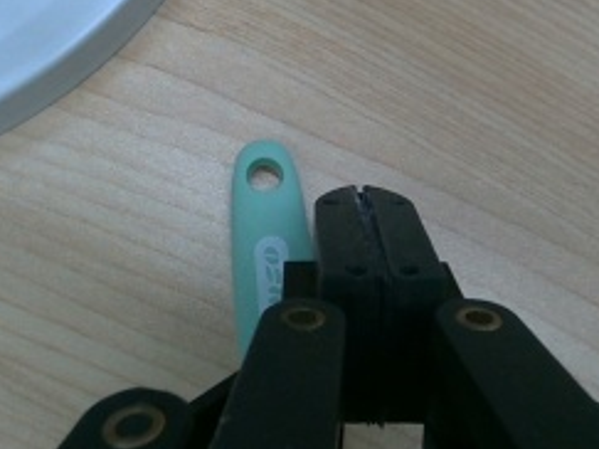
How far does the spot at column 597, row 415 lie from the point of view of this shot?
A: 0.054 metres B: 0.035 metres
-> A
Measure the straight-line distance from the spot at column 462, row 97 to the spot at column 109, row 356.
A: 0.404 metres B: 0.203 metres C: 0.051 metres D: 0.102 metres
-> D
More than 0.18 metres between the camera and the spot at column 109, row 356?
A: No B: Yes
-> A
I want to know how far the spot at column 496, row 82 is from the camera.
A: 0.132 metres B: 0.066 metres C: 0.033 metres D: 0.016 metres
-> A
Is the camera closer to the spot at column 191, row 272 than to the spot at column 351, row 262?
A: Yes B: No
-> B
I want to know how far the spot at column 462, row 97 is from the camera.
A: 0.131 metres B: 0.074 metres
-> A
